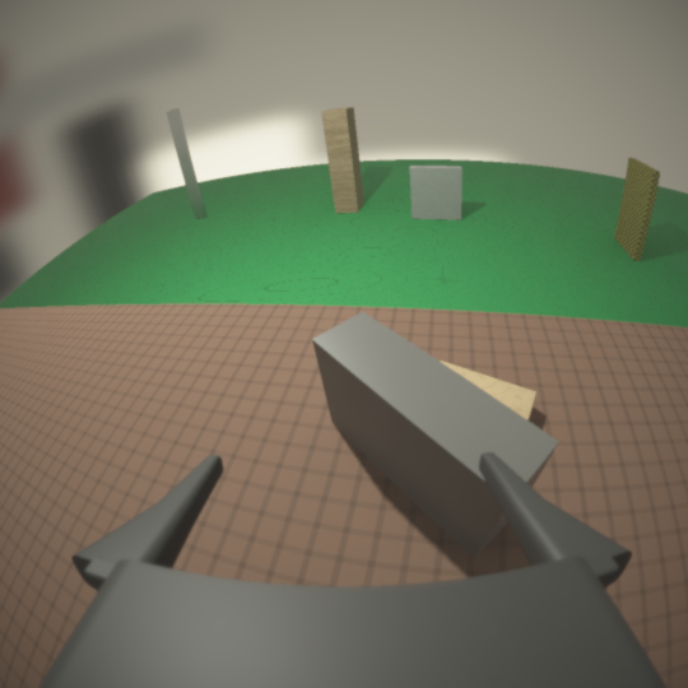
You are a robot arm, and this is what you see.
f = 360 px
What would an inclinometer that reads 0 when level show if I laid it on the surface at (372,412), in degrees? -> 90°.
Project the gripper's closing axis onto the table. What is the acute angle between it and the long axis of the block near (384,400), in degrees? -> 53°.
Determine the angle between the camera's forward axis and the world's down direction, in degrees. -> 50°.
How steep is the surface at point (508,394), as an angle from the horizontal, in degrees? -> 0°.
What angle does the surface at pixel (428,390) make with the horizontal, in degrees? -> 0°.
